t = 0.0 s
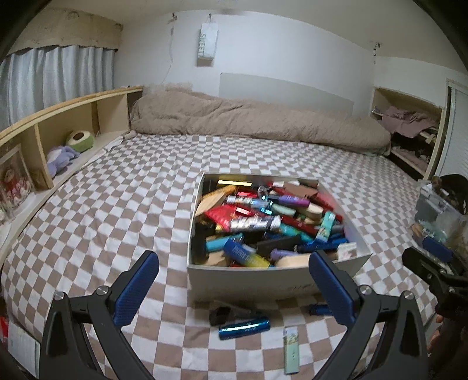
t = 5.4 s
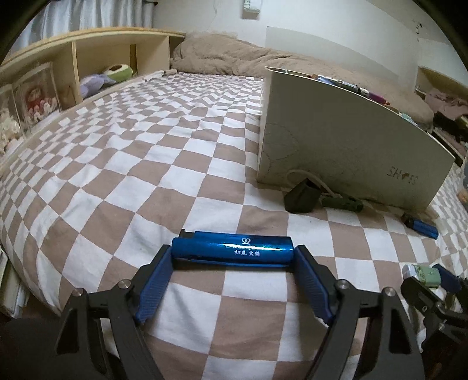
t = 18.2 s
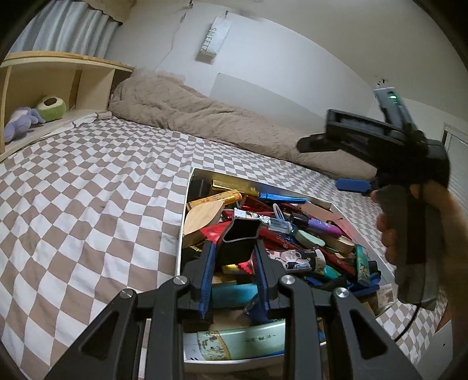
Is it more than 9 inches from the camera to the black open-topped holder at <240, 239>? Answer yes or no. No.
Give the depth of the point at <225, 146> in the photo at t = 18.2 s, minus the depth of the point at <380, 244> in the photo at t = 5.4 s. 30.9 inches.
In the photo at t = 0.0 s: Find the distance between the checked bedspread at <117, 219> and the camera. Roughly 15.4 inches.
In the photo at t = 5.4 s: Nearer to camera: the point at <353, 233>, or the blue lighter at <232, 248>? The blue lighter at <232, 248>.
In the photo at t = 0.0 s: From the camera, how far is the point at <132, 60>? Roughly 35.8 inches.
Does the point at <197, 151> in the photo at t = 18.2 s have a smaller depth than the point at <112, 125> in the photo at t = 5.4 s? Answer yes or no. No.
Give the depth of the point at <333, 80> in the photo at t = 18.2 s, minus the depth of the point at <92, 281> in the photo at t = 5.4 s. 38.1 inches.
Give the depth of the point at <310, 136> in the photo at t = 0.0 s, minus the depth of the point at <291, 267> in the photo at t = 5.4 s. 35.0 inches.
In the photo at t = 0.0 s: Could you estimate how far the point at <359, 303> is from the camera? Roughly 2.2 inches.
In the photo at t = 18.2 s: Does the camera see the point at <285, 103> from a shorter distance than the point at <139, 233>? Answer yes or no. No.
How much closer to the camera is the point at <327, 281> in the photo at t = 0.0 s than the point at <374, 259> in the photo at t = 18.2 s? 5.6 inches.
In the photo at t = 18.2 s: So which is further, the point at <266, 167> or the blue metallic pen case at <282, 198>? The point at <266, 167>.
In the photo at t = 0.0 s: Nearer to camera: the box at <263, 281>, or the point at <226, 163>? The box at <263, 281>.
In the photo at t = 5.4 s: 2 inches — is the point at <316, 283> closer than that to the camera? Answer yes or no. No.
